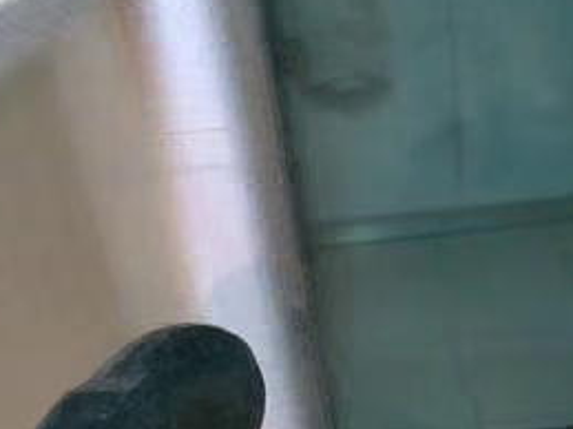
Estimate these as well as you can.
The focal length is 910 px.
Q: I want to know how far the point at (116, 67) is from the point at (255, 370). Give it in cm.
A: 72.1 centimetres
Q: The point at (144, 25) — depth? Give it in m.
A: 0.864 metres
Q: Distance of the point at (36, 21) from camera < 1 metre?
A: yes
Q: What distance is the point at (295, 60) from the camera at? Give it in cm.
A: 114.5 centimetres
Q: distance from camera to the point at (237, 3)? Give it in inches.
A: 36.0 inches
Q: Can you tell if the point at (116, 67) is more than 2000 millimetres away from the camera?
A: no
